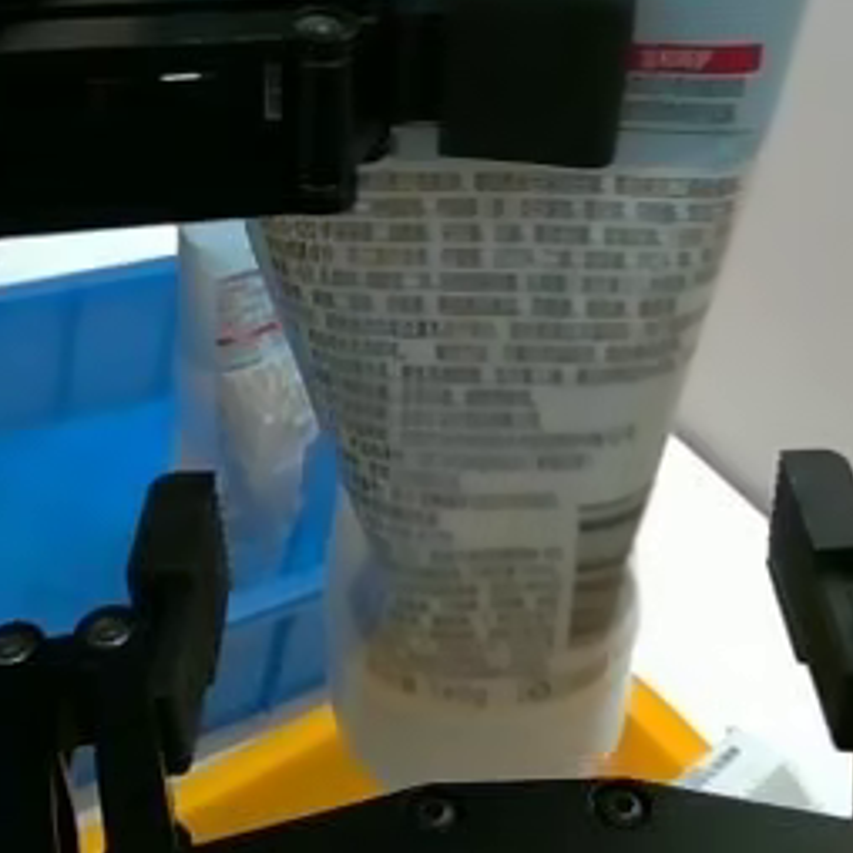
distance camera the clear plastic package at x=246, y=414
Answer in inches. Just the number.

17.0

